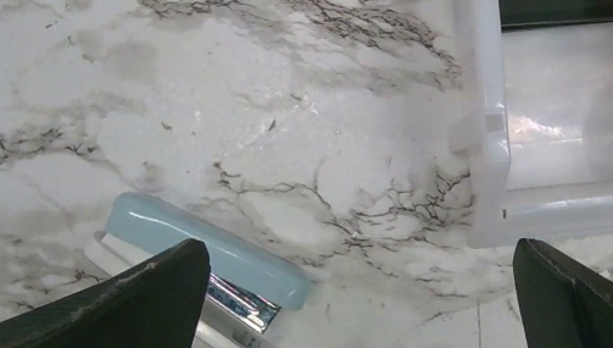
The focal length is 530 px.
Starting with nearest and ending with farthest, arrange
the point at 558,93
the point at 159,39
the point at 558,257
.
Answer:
1. the point at 558,257
2. the point at 558,93
3. the point at 159,39

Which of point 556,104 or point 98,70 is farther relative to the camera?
point 98,70

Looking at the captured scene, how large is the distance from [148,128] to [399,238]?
0.476ft

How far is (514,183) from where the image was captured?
0.273 m

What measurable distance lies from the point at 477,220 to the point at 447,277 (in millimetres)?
58

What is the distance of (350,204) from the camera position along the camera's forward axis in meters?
0.284

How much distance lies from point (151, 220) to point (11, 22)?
133 millimetres

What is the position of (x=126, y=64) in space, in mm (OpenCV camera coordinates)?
(-93, -58, 296)

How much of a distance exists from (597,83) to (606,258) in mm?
97

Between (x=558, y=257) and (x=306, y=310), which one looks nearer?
(x=558, y=257)

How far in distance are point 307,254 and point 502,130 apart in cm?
12.9

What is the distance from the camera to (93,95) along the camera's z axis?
0.976 feet

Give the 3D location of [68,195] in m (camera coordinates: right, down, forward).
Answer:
(-0.122, 0.012, 0.298)

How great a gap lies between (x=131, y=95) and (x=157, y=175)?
4.4 cm

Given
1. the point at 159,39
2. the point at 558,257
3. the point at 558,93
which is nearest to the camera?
the point at 558,257

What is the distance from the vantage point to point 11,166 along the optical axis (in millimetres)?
301

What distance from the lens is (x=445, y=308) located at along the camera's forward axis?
278mm

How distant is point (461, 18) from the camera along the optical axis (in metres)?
0.257

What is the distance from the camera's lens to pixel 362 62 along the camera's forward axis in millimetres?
284

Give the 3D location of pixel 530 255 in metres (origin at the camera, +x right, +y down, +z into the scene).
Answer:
(0.057, 0.021, 0.128)

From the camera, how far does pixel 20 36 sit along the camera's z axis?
0.302 meters

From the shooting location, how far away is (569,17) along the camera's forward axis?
26.7 cm

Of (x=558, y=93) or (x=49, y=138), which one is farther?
(x=49, y=138)
